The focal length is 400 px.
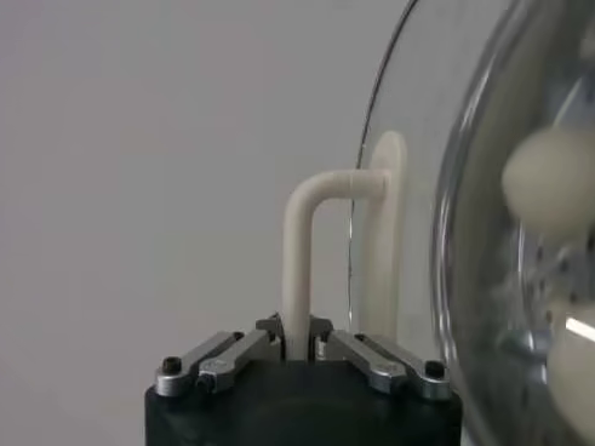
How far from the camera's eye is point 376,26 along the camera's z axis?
1.608 ft

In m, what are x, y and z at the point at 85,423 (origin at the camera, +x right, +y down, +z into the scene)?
(-0.321, 0.303, 0.578)

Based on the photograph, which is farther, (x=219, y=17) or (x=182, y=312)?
(x=182, y=312)

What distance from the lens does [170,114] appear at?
50.2cm

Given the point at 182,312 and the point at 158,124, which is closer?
the point at 158,124

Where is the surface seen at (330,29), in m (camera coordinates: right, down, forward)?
(0.039, -0.233, 0.488)

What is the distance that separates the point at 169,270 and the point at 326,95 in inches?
12.28

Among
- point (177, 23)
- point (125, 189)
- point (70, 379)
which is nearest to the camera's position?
point (177, 23)

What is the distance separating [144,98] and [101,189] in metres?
0.133

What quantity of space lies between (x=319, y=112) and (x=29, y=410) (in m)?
0.601

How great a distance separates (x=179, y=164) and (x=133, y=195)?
0.076 metres

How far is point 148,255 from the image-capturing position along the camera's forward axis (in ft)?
1.758

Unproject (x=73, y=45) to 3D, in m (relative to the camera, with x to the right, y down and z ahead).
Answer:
(-0.279, -0.221, 0.482)

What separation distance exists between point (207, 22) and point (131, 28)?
9.5 centimetres

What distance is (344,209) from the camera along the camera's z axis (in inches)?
21.27

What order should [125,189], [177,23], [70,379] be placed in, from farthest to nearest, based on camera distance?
[70,379], [125,189], [177,23]

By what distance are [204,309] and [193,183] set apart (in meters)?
0.176

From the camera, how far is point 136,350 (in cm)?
56.1

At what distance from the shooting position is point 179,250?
53.6 cm

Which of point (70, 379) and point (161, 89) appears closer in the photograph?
point (161, 89)

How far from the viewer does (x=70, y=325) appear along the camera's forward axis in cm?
54.7

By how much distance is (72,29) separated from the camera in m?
0.479

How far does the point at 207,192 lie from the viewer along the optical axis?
52.3 centimetres
